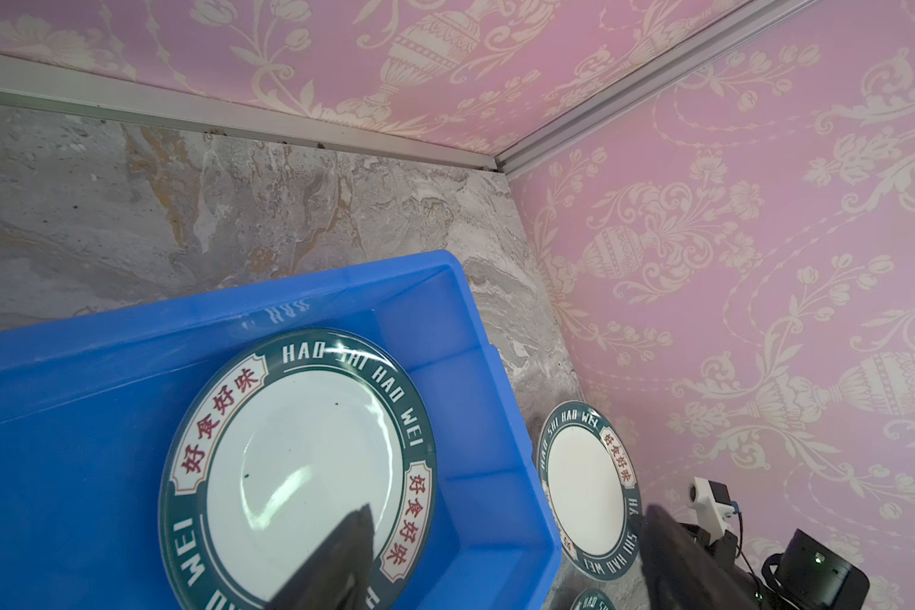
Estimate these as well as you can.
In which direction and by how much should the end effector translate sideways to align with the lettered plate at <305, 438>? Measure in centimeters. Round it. left: 13
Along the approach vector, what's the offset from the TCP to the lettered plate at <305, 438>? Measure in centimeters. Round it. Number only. 13
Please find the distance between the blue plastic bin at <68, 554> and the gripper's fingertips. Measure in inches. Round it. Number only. 8
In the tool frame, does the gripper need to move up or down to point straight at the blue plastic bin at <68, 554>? down
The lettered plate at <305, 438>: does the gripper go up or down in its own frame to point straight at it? down
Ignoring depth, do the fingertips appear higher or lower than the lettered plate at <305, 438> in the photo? lower
